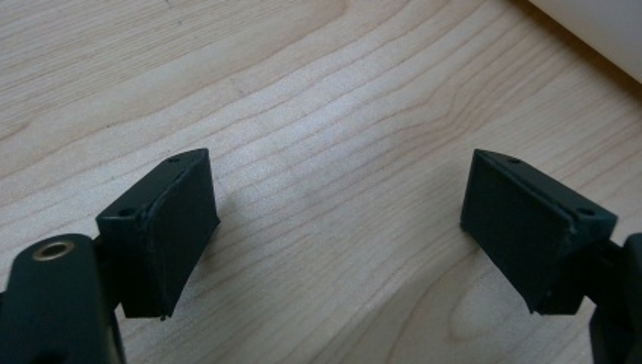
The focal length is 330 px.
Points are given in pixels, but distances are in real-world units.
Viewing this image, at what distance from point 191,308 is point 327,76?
0.317ft

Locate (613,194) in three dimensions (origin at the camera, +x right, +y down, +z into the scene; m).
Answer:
(0.103, 0.004, 0.115)

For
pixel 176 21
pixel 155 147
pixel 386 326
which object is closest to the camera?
pixel 386 326

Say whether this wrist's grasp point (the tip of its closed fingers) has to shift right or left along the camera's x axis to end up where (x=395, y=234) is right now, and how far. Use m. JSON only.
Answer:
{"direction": "right", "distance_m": 0.020}

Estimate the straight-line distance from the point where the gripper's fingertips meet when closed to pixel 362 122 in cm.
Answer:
2.7

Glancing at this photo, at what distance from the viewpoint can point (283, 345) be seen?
9.5cm

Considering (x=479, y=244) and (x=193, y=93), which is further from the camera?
(x=193, y=93)

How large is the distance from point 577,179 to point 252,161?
0.117 meters

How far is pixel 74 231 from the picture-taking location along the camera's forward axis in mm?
107

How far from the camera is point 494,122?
0.413 ft

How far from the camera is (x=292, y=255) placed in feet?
0.345

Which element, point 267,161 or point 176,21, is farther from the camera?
point 176,21

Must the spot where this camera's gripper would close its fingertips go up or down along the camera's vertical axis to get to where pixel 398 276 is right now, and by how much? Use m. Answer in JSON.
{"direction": "down", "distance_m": 0.034}

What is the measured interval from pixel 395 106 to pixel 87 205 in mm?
115

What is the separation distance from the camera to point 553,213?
0.069 m

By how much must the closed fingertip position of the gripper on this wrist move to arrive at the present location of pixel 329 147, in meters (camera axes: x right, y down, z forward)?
(-0.002, -0.008, 0.012)

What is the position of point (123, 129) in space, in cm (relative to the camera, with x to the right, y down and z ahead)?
(-7.3, -1.9, 12.1)

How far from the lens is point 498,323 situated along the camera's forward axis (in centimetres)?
9.9

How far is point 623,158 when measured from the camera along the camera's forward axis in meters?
0.121

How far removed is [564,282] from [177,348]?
101 millimetres

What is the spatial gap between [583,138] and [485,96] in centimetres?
3.9

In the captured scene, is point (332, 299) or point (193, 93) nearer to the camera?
point (332, 299)

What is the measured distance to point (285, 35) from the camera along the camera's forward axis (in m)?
0.139

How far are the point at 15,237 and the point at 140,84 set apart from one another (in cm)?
6.7

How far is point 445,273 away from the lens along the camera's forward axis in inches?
4.10

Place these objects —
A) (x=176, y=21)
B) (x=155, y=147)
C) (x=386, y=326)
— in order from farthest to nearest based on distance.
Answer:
(x=176, y=21) > (x=155, y=147) > (x=386, y=326)

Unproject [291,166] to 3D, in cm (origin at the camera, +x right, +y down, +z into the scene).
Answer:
(-1.1, -0.6, 11.7)
